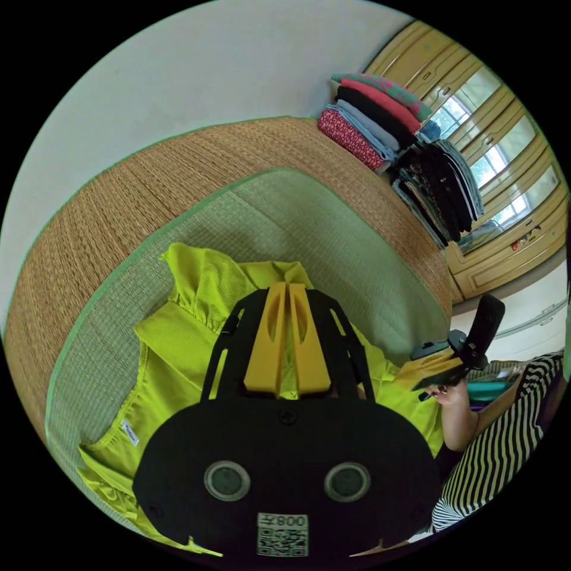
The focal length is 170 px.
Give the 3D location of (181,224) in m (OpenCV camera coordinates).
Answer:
(-0.138, -0.087, 0.183)

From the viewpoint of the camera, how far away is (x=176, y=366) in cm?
13.1

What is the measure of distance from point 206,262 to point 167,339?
3.28 inches

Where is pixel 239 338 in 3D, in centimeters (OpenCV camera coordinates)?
(-2.4, 2.4, 8.0)

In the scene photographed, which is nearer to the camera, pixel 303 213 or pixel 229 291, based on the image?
pixel 229 291

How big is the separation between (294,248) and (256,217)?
7.3 centimetres

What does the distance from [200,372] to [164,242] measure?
0.16m

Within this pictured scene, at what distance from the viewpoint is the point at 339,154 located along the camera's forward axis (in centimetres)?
44.3

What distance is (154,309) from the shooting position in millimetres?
145

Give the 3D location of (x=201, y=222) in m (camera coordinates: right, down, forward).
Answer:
(-0.115, -0.091, 0.196)

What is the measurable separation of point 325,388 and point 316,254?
21.2 cm

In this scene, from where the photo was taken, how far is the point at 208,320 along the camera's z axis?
148mm

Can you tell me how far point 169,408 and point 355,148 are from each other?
821mm

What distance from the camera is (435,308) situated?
0.35 metres

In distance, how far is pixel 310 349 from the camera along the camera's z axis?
76mm

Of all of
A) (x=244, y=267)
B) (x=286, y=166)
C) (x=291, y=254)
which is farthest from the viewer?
(x=286, y=166)

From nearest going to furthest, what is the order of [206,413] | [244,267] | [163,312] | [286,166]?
1. [206,413]
2. [163,312]
3. [244,267]
4. [286,166]

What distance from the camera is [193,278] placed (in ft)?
0.48

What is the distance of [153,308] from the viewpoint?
0.474 feet

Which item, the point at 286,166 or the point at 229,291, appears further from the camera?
the point at 286,166

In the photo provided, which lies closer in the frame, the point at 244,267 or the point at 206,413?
the point at 206,413

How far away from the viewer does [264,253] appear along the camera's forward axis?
217 mm

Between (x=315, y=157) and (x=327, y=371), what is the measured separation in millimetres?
500
